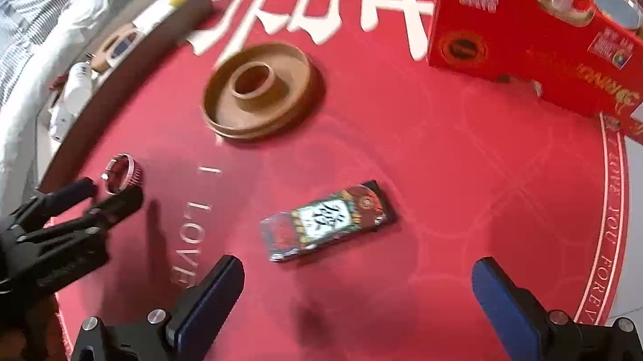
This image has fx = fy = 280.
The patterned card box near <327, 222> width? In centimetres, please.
2.4cm.
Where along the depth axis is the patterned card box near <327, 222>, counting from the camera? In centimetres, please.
13.7cm.
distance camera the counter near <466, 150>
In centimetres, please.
16.0cm.
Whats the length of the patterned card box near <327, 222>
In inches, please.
2.7in.
